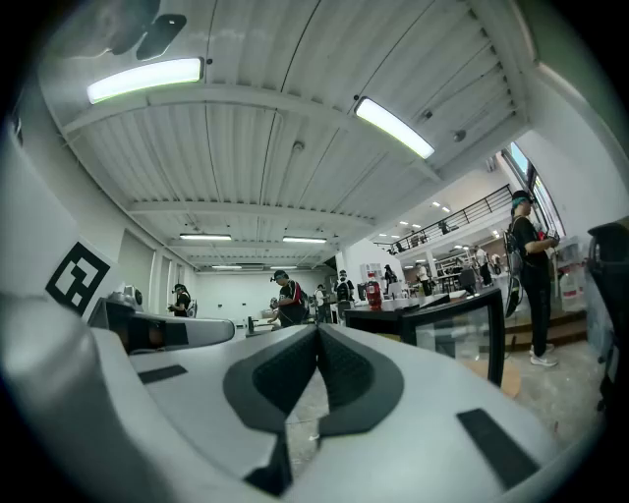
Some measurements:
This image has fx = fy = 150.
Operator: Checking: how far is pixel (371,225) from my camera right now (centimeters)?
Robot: 361.2cm
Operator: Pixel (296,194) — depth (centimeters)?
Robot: 248.1cm
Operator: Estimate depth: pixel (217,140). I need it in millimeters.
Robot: 1285mm
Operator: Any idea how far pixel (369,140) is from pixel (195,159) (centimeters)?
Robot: 226.2cm
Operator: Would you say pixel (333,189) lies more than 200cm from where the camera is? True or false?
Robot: true
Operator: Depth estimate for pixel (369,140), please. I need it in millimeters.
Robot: 1589mm
